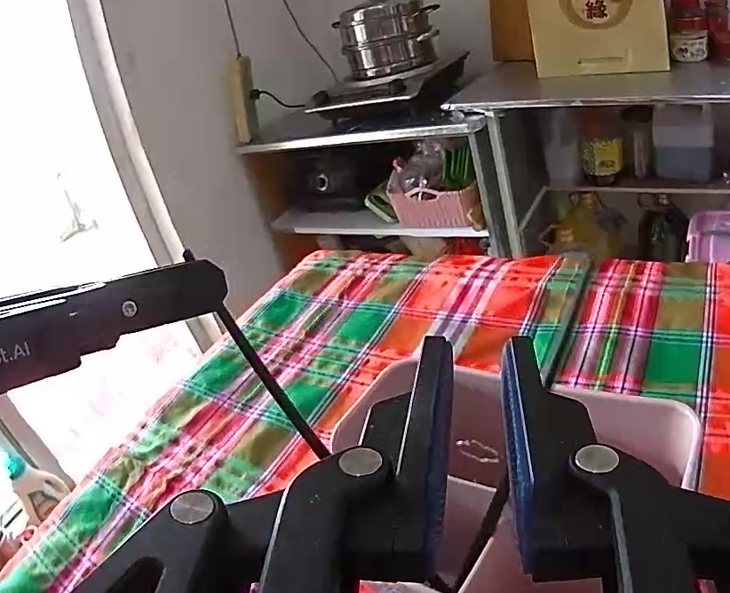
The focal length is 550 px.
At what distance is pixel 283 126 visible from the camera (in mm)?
1489

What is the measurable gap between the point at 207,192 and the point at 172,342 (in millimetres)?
638

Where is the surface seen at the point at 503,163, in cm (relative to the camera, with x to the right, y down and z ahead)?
(30.3, -29.2, 115.5)

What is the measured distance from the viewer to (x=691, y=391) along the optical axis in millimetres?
349

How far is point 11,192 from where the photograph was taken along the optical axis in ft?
9.55

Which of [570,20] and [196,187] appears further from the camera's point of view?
[196,187]

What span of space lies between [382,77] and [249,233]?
1.982 feet

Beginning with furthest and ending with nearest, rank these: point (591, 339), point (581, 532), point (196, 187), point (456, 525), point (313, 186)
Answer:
1. point (313, 186)
2. point (196, 187)
3. point (591, 339)
4. point (456, 525)
5. point (581, 532)

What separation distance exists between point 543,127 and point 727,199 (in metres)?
0.54

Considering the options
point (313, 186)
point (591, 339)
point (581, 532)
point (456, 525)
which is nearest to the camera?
point (581, 532)

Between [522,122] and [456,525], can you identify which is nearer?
[456,525]

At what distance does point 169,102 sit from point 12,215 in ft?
8.08

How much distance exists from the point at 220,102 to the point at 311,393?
1.16 metres

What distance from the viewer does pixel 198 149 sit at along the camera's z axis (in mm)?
1389

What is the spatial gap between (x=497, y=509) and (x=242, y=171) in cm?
144.3

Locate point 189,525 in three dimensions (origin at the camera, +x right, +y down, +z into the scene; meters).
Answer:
(-0.027, 0.034, 0.072)

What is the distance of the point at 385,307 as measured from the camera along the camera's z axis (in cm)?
56.5

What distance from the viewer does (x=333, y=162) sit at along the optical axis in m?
1.53

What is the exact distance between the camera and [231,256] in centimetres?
155.3

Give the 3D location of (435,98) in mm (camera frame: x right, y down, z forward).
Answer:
(161, -469, 1235)

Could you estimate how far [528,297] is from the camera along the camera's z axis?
19.84 inches

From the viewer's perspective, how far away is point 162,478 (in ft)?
1.44

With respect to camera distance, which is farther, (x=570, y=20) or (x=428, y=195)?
(x=428, y=195)
